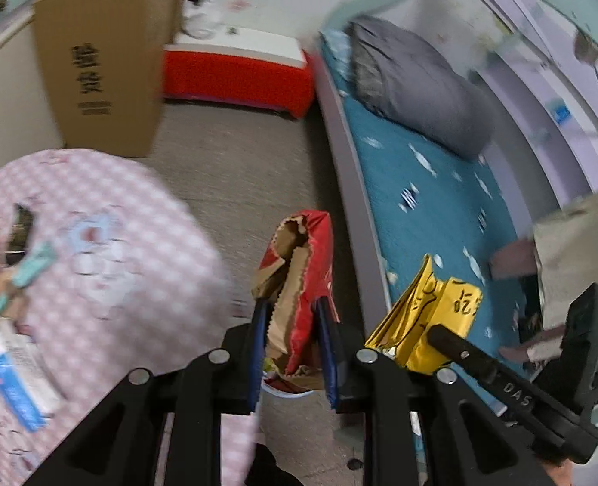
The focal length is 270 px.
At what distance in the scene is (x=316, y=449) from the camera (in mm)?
820

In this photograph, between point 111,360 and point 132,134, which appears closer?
point 111,360

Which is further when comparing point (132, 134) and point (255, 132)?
point (255, 132)

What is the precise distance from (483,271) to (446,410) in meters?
1.147

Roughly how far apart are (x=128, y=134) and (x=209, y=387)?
3.846 feet

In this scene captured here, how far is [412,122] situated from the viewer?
1026mm

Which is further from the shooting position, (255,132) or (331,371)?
(255,132)

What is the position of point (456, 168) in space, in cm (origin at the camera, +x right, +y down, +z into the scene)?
(81.2, -38.0, 115.2)

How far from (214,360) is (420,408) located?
67 mm

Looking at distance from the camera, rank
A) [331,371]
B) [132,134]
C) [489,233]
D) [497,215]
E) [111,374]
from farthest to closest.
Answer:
[497,215], [489,233], [132,134], [111,374], [331,371]

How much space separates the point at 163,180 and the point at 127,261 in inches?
35.98

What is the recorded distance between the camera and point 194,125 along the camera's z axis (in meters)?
1.174

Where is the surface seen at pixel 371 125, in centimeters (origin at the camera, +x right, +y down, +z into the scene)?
(29.8, -47.4, 97.7)

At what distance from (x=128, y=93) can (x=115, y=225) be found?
2.636 ft

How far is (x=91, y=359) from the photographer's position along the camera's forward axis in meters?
0.188

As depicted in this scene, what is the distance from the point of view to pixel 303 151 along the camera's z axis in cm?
136.0

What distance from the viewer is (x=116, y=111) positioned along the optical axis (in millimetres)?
744

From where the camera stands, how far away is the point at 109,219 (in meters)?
0.247

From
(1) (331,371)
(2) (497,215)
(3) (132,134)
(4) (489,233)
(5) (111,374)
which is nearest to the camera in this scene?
(1) (331,371)

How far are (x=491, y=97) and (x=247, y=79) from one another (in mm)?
1663

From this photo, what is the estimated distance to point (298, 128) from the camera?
55.79 inches

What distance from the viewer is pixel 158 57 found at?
0.737m

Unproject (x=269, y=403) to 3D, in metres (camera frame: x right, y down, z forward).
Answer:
(-0.105, 0.590, 0.842)
